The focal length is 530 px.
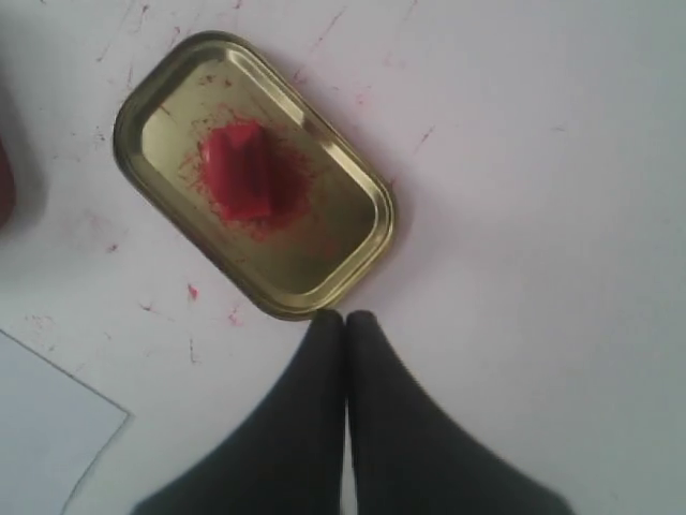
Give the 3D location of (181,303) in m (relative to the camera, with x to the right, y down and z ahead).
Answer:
(-0.078, 0.033, 0.259)

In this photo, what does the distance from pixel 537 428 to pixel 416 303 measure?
8.3 cm

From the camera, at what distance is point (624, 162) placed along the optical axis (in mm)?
247

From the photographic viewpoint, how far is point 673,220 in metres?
0.247

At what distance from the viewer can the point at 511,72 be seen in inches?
9.71

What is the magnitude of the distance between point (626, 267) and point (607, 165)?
48mm

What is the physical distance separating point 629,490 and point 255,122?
25.0 centimetres

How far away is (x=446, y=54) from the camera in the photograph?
24.7cm

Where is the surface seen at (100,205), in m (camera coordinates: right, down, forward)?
(-0.117, -0.014, 0.258)

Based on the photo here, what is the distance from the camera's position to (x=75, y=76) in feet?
0.835

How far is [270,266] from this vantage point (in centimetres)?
25.5

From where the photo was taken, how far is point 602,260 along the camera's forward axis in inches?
9.80

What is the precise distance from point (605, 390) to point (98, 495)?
0.253m

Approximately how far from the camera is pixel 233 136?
0.796 ft

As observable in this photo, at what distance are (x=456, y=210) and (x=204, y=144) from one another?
124 mm

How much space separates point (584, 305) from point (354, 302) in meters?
0.108

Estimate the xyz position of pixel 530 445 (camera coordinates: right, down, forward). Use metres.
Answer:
(0.090, 0.101, 0.255)

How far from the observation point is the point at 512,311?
252 millimetres
